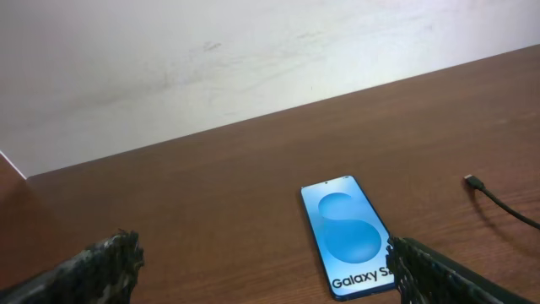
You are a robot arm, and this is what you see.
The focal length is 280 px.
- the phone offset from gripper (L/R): Right by 8.7 cm.
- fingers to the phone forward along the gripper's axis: 16.8 cm.
